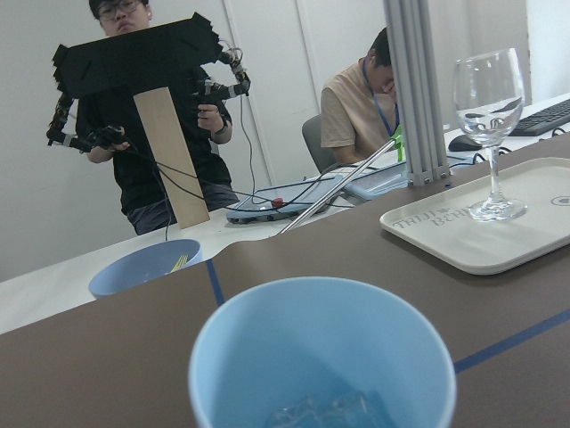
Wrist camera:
- Compute the norm of the vector from the spot at pixel (526,227) to the spot at pixel (172,112). Measure in mm. Roughly is fine. Number only.
= 936
- Say the depth of the spot at pixel (526,227). Measure in mm. Roughly is fine. Number only.
= 478
- Measure the straight-line distance from the spot at pixel (370,181) to the spot at pixel (509,163). Measure in mm. Roughly is fine. Number only.
= 398
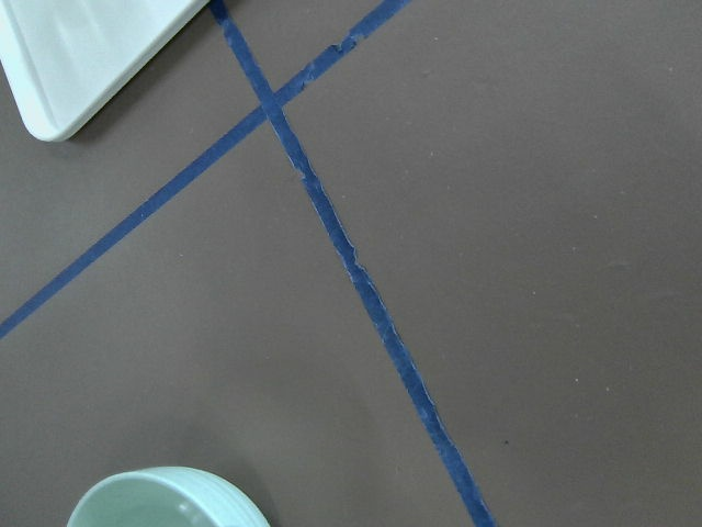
- Compute the norm of the vector from the spot at pixel (159,338) to the spot at pixel (101,102). Measure in mm. Roughly is fine. Number only.
= 160
- Say the depth of the spot at pixel (192,352). Measure in mm. Roughly is fine. Number only.
= 311
- Measure the straight-line distance from the spot at pixel (663,204) to the spot at pixel (204,48). Measure in mm. Roughly is fine. Number only.
= 262
